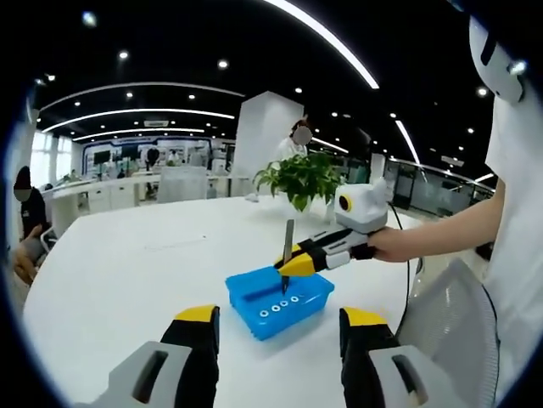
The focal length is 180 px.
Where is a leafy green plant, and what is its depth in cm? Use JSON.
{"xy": [306, 178], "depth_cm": 71.6}
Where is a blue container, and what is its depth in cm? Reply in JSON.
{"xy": [249, 299], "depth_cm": 31.7}
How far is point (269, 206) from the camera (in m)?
1.054
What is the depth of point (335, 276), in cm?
43.0
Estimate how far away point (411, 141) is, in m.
3.590
